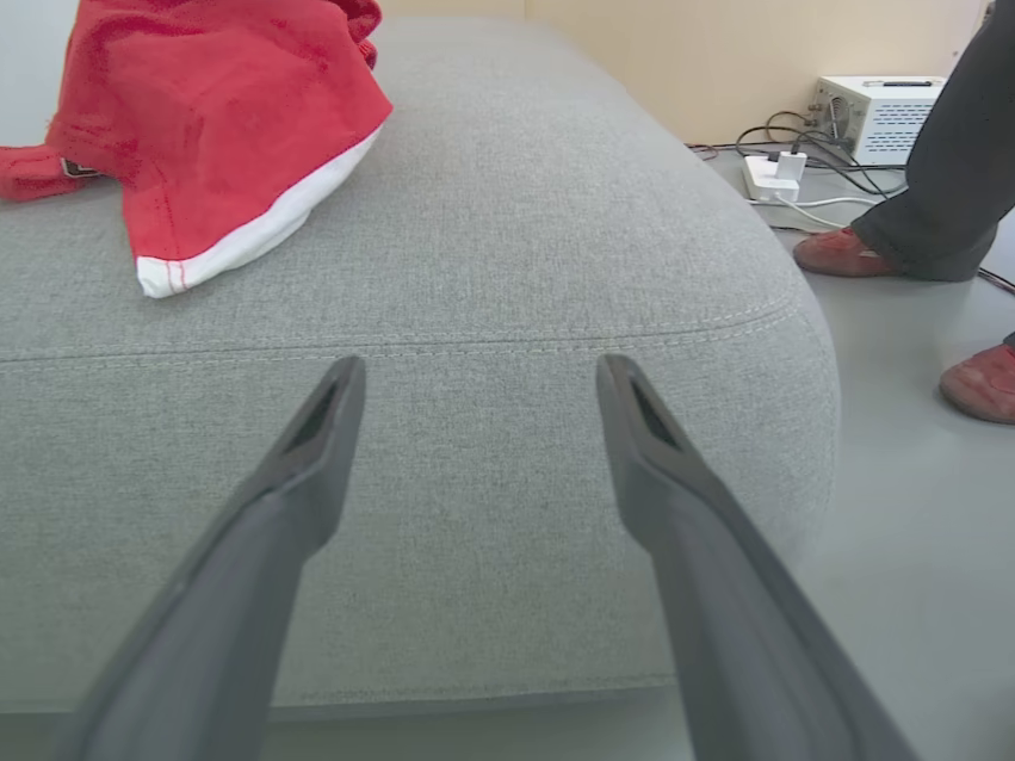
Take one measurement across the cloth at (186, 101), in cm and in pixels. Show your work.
Physical span ≈ 14.1 cm
Edge pixels: (73, 31), (332, 191)
Span in the image = √((332 − 73)² + (191 − 31)²) = 304 px
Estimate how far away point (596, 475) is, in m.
0.23
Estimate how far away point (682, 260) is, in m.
0.24
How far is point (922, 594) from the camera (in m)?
0.44
